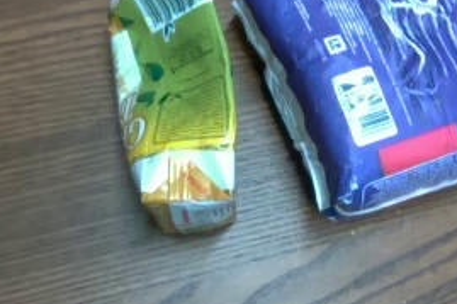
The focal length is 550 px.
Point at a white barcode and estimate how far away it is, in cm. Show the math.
Position in the image: (359, 90)
Edge pixels: (351, 72), (378, 139)
Size in the image = √((378 - 351)² + (139 - 72)²) = 72 px
True size ≈ 3.2 cm
Depth = focal length · true size / size in the image = 550 · 3.2 / 72 = 24.4 cm
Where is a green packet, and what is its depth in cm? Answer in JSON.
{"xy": [170, 53], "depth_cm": 24.0}
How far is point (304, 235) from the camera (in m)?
0.275
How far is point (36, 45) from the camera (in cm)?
29.8
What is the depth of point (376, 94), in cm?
23.6
